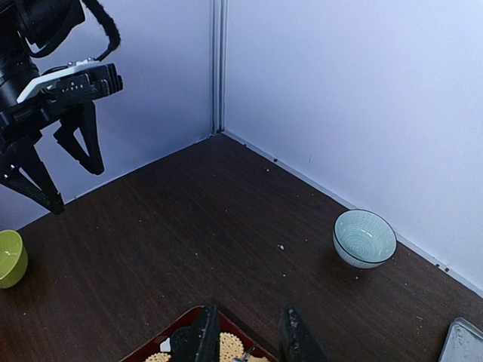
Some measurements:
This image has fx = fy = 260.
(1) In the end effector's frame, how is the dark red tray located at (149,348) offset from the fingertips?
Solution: 124mm to the left, 216mm down and 90mm forward
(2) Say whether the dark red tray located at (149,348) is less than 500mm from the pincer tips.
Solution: yes
